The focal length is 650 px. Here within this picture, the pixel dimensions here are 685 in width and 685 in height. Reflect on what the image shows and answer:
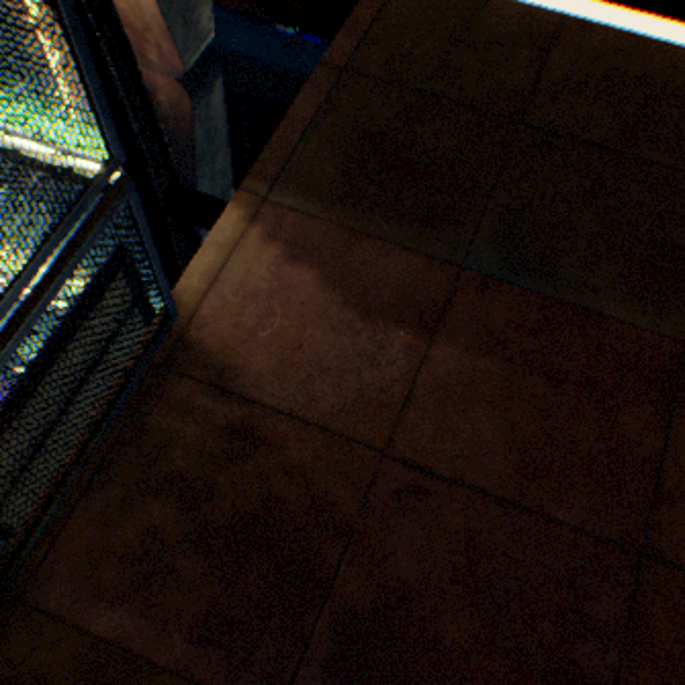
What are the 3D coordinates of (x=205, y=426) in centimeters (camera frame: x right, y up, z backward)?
(-82, -51, -386)

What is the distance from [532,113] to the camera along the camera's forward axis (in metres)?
5.36

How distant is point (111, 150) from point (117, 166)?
3.6 inches

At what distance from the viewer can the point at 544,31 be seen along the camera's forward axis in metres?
5.90

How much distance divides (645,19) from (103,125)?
2.57 metres

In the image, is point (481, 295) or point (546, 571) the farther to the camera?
point (481, 295)

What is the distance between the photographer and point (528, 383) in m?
4.09

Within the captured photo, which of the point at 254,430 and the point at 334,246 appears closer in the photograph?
the point at 254,430

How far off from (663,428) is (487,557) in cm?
140

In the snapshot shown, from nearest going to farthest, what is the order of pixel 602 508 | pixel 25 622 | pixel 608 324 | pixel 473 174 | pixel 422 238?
pixel 25 622 → pixel 602 508 → pixel 608 324 → pixel 422 238 → pixel 473 174

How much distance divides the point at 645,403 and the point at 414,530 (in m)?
1.68

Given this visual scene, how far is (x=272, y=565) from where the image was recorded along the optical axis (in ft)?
11.3

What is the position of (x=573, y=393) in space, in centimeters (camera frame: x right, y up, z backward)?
(144, -33, -406)

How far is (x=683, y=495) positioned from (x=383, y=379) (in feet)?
6.15

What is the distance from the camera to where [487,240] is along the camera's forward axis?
468 cm

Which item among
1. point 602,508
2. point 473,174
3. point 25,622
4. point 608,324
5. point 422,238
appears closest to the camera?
point 25,622

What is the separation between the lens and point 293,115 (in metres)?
5.26

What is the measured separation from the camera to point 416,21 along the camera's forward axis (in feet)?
19.4

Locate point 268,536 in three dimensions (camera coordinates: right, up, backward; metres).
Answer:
(-0.41, -1.08, -3.53)

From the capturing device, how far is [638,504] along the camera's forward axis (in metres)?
3.70

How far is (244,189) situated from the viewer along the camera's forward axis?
4846mm

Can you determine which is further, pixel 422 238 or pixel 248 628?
pixel 422 238

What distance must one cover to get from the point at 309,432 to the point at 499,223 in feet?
6.89
